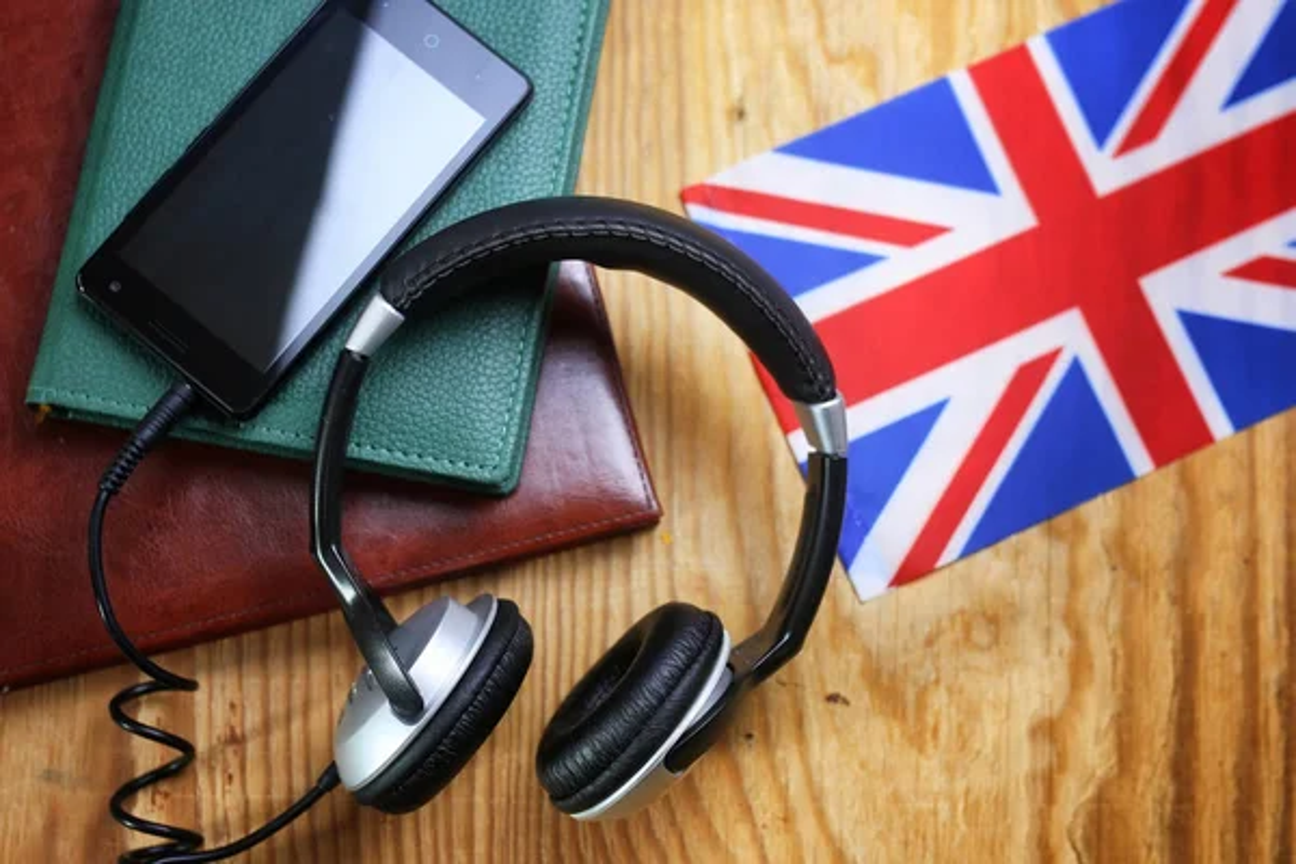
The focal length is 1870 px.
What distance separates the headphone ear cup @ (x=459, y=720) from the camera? Approx. 21.3 in.
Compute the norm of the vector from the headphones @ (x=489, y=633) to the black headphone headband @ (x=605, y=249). Approx. 4.7 in.
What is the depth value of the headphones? Approx. 21.5 in.
